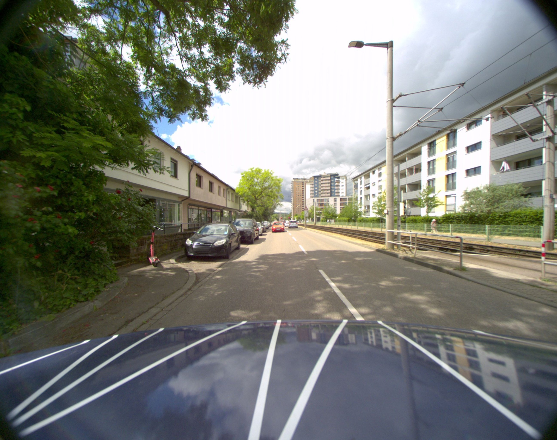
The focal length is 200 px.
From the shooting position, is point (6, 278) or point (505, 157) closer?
point (6, 278)

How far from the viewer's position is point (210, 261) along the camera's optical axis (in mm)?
8328

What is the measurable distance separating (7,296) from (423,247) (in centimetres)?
1494

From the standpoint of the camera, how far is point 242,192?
28803mm

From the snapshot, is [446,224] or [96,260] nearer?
[96,260]

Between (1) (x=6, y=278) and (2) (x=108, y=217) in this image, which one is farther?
(2) (x=108, y=217)

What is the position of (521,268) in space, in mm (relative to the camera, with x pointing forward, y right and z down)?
(6158, 7628, 1454)

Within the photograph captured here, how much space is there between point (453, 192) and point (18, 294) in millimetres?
34625

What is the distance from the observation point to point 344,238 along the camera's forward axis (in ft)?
57.1

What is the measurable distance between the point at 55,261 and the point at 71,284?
0.91 m

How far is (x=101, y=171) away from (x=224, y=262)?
5.87 m

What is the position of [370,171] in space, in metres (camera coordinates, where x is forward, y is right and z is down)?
(47.85, 22.30, -12.30)

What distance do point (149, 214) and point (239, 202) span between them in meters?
34.4

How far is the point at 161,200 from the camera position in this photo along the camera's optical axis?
1322 centimetres

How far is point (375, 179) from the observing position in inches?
1787

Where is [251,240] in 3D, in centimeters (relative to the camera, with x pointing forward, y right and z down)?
(1328, -190, 126)

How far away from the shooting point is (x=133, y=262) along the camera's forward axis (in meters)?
6.44

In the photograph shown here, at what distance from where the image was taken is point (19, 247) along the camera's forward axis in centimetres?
216

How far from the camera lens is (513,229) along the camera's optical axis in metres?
15.3

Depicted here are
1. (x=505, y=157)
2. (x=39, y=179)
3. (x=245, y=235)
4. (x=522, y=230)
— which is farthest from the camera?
(x=505, y=157)

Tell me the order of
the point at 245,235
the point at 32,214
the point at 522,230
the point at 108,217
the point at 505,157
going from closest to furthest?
the point at 32,214 → the point at 108,217 → the point at 245,235 → the point at 522,230 → the point at 505,157

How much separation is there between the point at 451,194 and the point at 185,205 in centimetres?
3180

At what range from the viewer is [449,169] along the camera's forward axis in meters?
26.0
